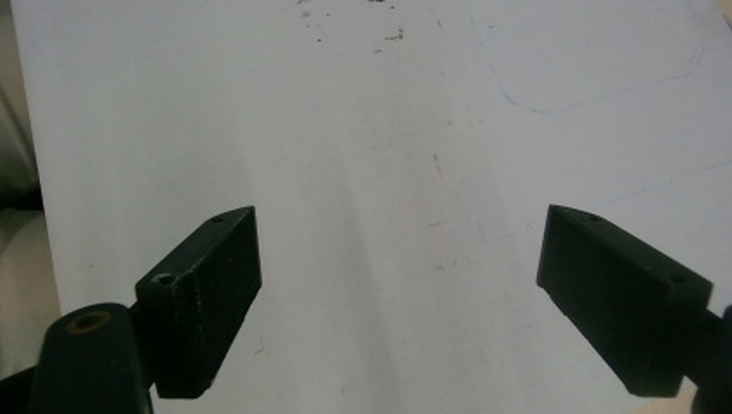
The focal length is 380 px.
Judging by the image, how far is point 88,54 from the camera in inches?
9.50

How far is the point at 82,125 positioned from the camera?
232 millimetres

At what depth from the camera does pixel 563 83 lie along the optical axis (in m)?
0.27

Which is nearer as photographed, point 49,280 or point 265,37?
point 265,37

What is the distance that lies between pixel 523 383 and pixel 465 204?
0.11 metres

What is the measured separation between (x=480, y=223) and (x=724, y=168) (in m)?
0.19

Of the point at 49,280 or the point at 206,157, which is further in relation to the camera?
the point at 49,280

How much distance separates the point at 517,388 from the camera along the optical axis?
0.733 feet

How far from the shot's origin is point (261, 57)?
0.25 metres

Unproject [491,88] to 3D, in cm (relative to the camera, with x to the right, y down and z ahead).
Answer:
(8.8, -8.3, 26.3)

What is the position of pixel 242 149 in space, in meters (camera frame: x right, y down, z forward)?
(-0.078, -0.036, 0.238)

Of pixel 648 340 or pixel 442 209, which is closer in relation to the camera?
pixel 648 340

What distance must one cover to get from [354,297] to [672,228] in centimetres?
22.2

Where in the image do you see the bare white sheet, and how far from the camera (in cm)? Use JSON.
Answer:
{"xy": [363, 130], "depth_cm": 24.8}

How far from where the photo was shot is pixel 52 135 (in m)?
0.23

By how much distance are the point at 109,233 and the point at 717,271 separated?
1.279 feet

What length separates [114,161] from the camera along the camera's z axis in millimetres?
229

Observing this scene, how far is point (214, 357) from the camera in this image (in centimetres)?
7.4
